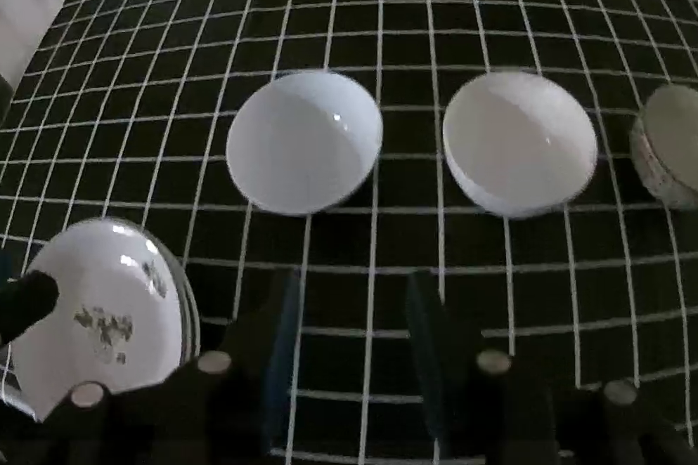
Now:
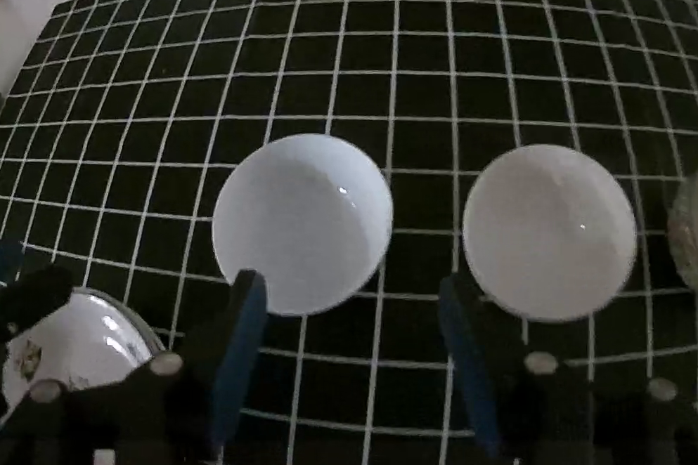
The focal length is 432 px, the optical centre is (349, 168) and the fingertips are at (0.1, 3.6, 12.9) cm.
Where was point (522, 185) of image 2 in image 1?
[490, 103]
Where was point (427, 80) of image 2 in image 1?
[409, 37]
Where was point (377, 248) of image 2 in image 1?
[369, 160]
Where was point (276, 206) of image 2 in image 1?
[278, 132]
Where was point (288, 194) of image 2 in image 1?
[289, 122]
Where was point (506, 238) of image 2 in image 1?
[481, 151]
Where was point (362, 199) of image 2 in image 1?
[354, 122]
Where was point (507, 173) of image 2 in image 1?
[477, 94]
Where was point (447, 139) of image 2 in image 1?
[428, 83]
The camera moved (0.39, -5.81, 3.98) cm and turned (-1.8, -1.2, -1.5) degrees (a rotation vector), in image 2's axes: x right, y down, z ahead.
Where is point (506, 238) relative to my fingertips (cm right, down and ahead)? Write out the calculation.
In image 1: (481, 151)
Lens distortion: small
Corrected for the turn = (481, 151) rotated by (1.8, 1.2, 1.5) degrees = (492, 141)
Disparity in y = 141 - 238 = -97 px
Pixels from centre = 141 - 168 = -27 px
Depth = (focal length · move down - pixels from centre · move ahead) / disparity = (432 · (-5.81) - (-27) · 3.98) / (-97) = (-2509.92 - (-107.46)) / (-97) = -2402.46 / (-97) = 24.8 cm
Right of the camera ≈ 9.5 cm
Down from the camera ≈ 4.2 cm
From the fingertips = (right, down, depth) - fingertips = (9.5, 4.2, 24.8) - (0.1, 3.6, 12.9) = (9.4, 0.6, 11.9) cm
If I closed now, would that point be between the fingertips? no
